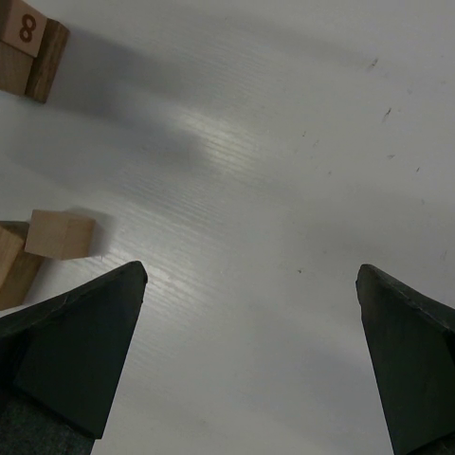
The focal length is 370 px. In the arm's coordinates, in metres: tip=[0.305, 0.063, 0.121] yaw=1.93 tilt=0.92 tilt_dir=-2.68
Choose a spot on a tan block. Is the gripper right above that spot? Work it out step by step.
Tan block: pixel (9, 21)
Where the gripper would land: (278, 257)
Error right in the image: about -0.171 m
Error up in the image: about 0.153 m
Image right, in the arm's axes = (cos(yaw), sin(yaw)) = (cos(1.93), sin(1.93)) = (-0.352, 0.936)
Image up, in the arm's axes = (-sin(yaw), cos(yaw)) = (-0.936, -0.352)
Move = error right * image right + error up * image up = -0.171 * (-0.352, 0.936) + 0.153 * (-0.936, -0.352) = (-0.083, -0.214) m
New position = tip + move = (0.305, 0.063) + (-0.083, -0.214) = (0.222, -0.151) m
Distance to move = sqrt((-0.083)^2 + (-0.214)^2) = 0.230 m
Lined up (within 0.02 m)? 0.230 >= 0.02, so no
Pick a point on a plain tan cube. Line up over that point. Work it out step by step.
Plain tan cube: pixel (60, 234)
Where the gripper would land: (278, 257)
Error right in the image: about -0.146 m
Error up in the image: about 0.015 m
Image right, in the arm's axes = (cos(yaw), sin(yaw)) = (cos(1.93), sin(1.93)) = (-0.352, 0.936)
Image up, in the arm's axes = (-sin(yaw), cos(yaw)) = (-0.936, -0.352)
Move = error right * image right + error up * image up = -0.146 * (-0.352, 0.936) + 0.015 * (-0.936, -0.352) = (0.037, -0.142) m
New position = tip + move = (0.305, 0.063) + (0.037, -0.142) = (0.342, -0.079) m
Distance to move = sqrt(0.037^2 + (-0.142)^2) = 0.147 m
Lined up already (within 0.02 m)? 0.147 >= 0.02, so no
